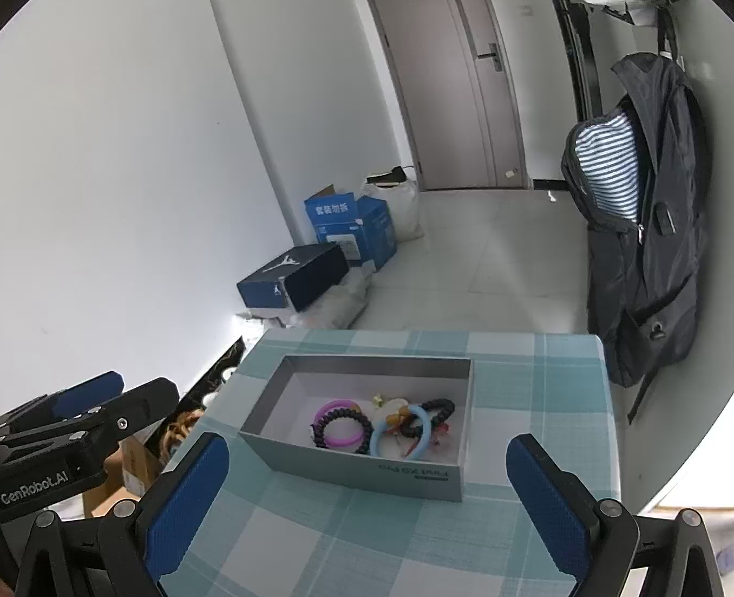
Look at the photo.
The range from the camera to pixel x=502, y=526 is 183 mm.
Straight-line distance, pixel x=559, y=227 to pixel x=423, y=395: 1594 mm.
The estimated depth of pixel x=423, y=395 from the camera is 292 mm.
